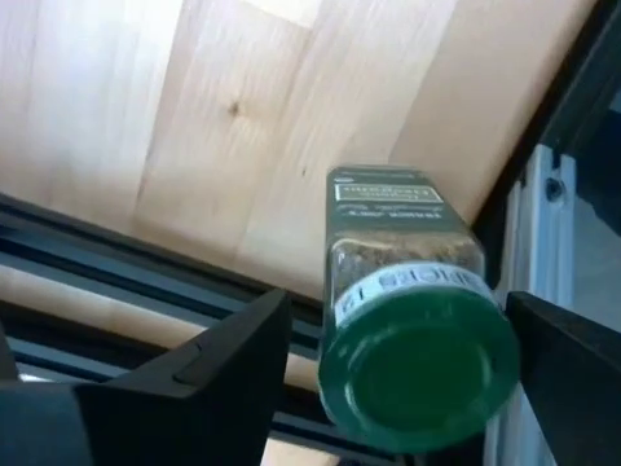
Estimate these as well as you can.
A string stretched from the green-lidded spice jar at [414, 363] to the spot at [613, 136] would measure 158 millimetres.
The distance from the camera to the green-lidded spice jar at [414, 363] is 82 millimetres.
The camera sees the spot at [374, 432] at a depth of 87 millimetres.
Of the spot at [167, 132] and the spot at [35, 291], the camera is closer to the spot at [167, 132].
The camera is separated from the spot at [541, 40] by 158 millimetres.
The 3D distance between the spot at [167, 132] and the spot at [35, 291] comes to 101 millimetres.
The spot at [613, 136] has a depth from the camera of 171 millimetres.
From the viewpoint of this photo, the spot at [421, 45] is 161 millimetres away.
